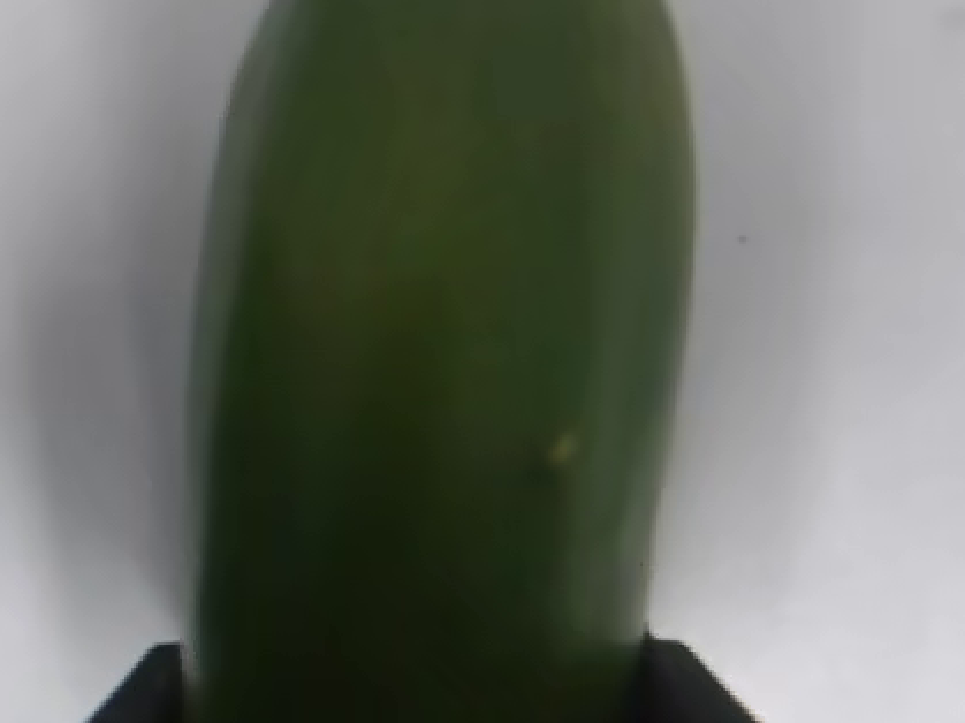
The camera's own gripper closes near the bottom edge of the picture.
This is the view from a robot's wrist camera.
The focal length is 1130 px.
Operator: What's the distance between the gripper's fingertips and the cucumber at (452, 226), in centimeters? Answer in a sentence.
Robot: Right now, the cucumber at (452, 226) is 5.6 cm from the gripper tips.
